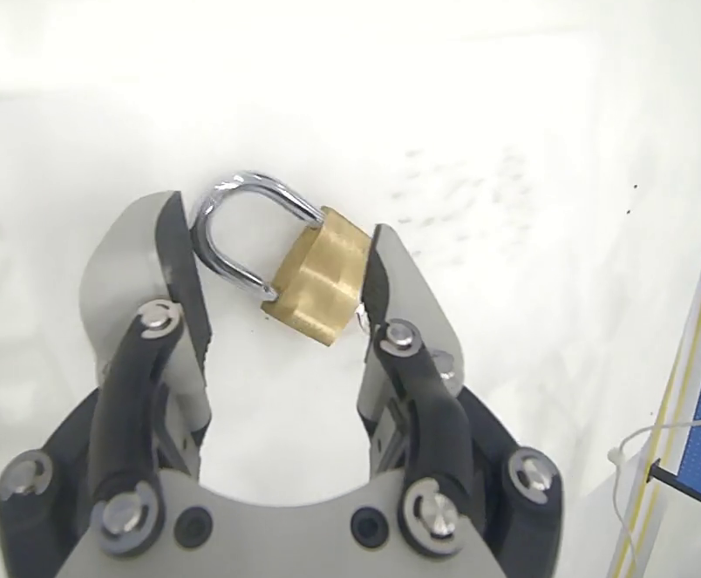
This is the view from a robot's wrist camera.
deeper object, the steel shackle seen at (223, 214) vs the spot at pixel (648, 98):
the spot at pixel (648, 98)
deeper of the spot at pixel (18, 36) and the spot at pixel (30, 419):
the spot at pixel (30, 419)
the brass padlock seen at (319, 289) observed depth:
0.15 meters
